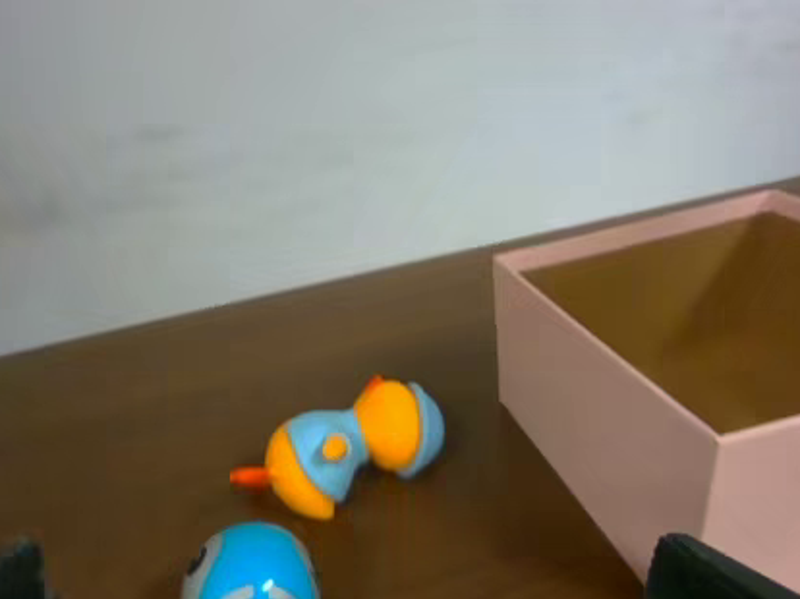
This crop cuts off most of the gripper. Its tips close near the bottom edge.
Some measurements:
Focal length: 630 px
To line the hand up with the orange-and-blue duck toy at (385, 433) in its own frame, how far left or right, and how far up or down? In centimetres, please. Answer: right: 1.7 cm, down: 12.2 cm
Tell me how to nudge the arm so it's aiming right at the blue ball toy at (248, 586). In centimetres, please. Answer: left: 4.2 cm, down: 12.2 cm
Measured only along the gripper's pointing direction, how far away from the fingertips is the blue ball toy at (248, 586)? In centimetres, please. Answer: 11.1 cm
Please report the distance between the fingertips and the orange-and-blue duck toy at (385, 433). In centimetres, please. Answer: 25.2 cm
